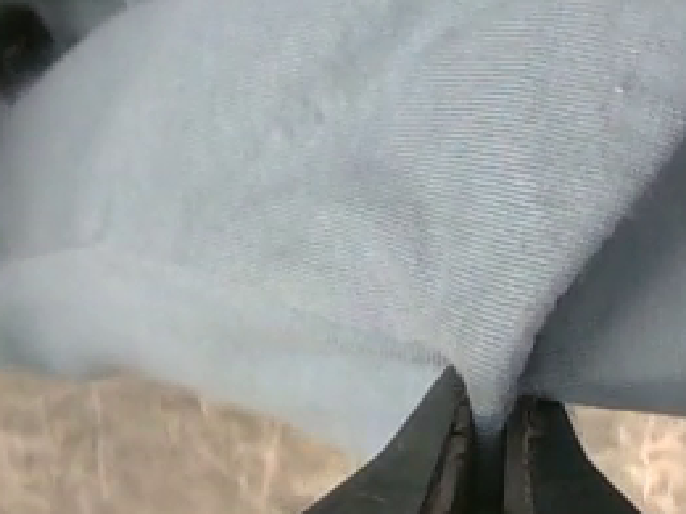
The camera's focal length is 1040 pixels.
**How far is the spot at pixel column 560, row 162 from the spot at pixel column 473, row 43? [millimeters] Leave out the unit.**
30

**How do the teal t-shirt at column 463, row 106 and the spot at pixel column 304, row 370 compare, which is closer to the camera?**
teal t-shirt at column 463, row 106

**Which of the spot at pixel column 249, row 452 and the spot at pixel column 230, row 1 is at the front, depth-wise?**
spot at pixel column 230, row 1

